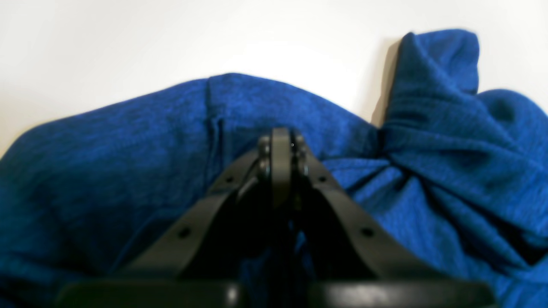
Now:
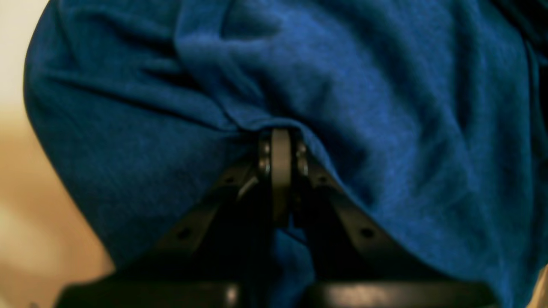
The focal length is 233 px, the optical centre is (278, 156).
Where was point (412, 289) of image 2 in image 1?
on the gripper
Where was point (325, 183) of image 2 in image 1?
on the gripper
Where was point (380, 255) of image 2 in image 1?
on the gripper
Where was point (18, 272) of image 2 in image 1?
out of view
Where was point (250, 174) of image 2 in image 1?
on the gripper
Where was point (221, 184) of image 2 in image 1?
on the gripper
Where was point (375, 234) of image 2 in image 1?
on the gripper
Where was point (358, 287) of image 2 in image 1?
on the gripper
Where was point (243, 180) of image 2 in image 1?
on the gripper
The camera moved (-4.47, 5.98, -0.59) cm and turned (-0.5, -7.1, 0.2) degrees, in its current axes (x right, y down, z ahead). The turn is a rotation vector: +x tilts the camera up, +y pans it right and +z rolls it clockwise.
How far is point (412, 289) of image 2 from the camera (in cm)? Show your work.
Match in image 1: it moves with the camera, so can't triangulate
Depth by eye ≈ 3.9 cm
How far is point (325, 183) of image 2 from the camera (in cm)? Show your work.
Match in image 1: it moves with the camera, so can't triangulate
Depth by eye ≈ 8.2 cm
